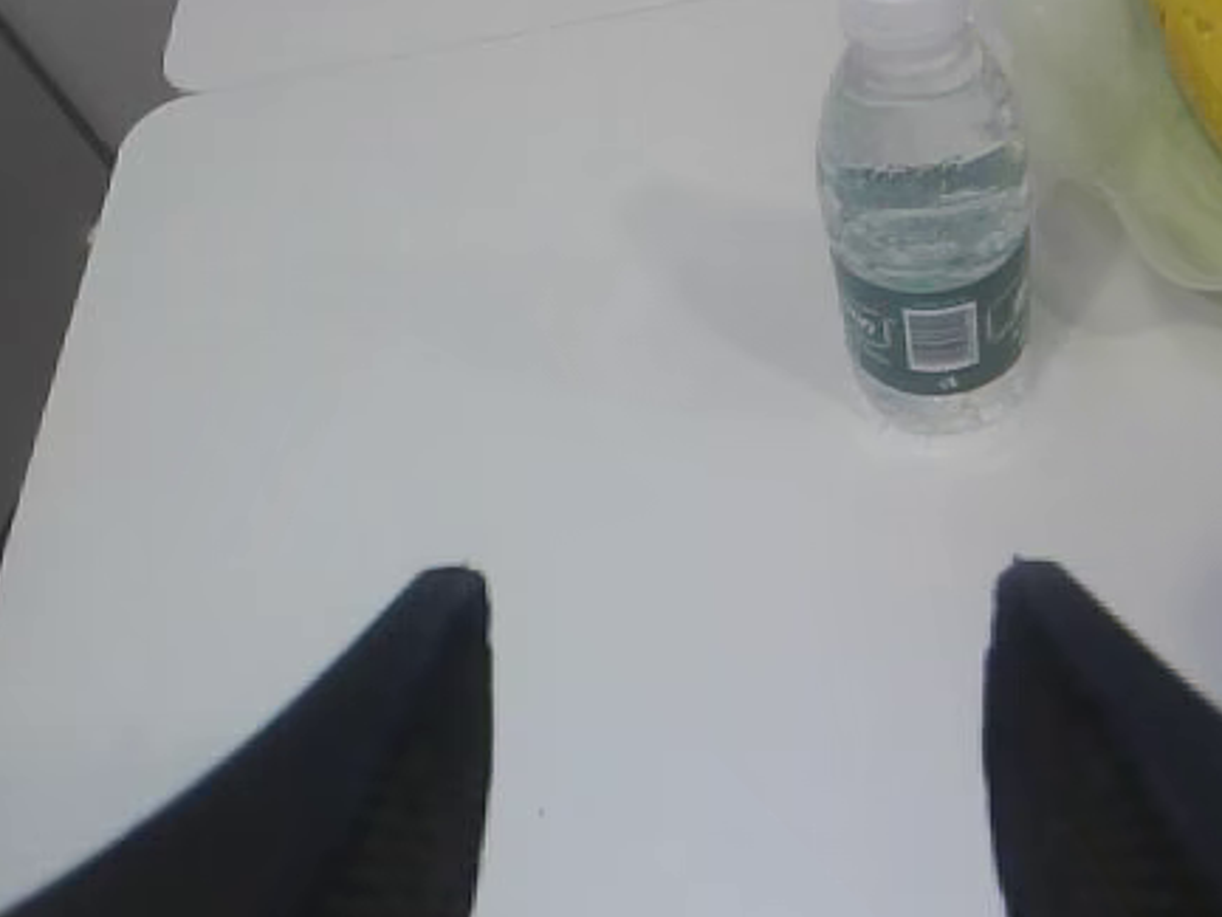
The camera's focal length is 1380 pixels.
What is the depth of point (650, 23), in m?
0.595
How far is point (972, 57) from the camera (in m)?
0.346
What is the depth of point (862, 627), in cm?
40.8
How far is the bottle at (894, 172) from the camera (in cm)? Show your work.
Physical span ≈ 5.6 cm
Edges: (816, 180), (1027, 159)
Apparent span = sqrt((1027 - 816)^2 + (180 - 159)^2) = 212 px
Depth = focal length * physical span / apparent span = 1380 * 5.6 / 212 = 36.5 cm
